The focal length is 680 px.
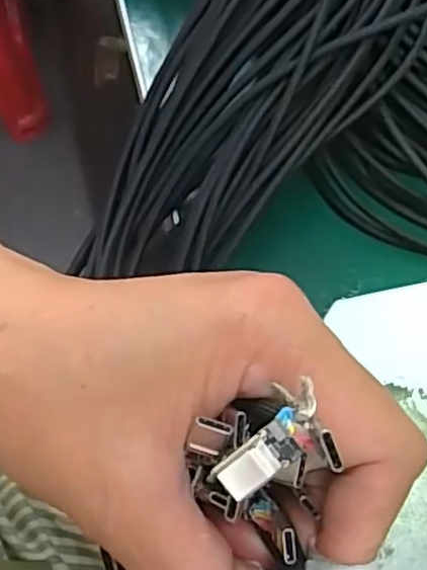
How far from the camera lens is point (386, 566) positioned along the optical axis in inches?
8.93

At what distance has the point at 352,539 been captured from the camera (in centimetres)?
13.7

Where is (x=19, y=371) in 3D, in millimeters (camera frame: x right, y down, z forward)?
(-42, 20, 149)

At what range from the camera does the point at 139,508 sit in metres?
0.138

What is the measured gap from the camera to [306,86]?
305mm

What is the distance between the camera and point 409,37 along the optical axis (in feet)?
1.046

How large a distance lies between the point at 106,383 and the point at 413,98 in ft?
0.758

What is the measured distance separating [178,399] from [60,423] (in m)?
0.026

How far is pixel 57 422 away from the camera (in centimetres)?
14.5

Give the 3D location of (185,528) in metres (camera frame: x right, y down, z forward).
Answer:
(-0.006, 0.053, 0.138)

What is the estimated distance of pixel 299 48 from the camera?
0.309 metres

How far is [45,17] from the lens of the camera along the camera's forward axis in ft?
5.443

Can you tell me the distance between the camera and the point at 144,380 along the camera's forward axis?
0.470ft

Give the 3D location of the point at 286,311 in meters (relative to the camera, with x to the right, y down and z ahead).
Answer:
(0.016, 0.007, 0.144)
